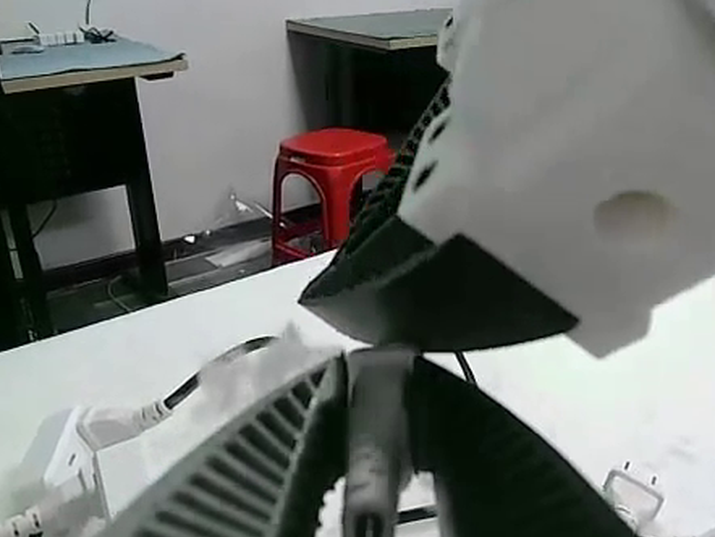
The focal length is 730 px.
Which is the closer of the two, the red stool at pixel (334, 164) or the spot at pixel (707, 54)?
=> spot at pixel (707, 54)
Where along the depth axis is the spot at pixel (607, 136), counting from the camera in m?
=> 0.094
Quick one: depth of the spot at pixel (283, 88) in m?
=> 2.226
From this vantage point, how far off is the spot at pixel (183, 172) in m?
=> 2.161
